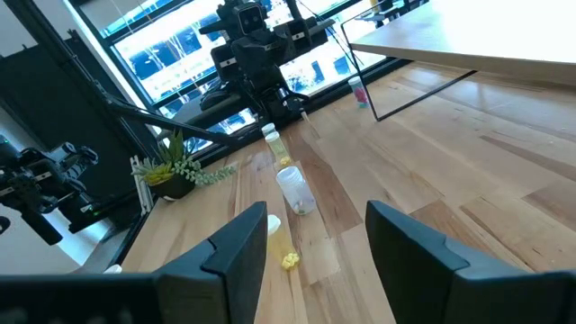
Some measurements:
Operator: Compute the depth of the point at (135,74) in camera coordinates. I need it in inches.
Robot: About 107.7 inches.
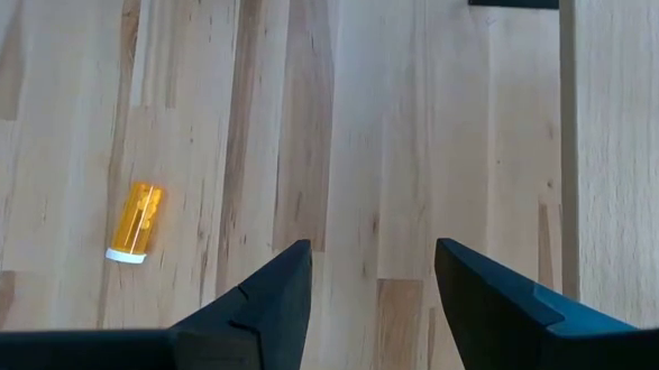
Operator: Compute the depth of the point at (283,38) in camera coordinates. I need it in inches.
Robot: About 12.6 inches.
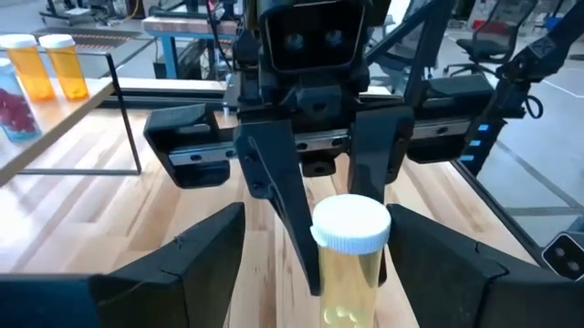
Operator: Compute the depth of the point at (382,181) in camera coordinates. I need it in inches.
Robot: About 6.0 inches.
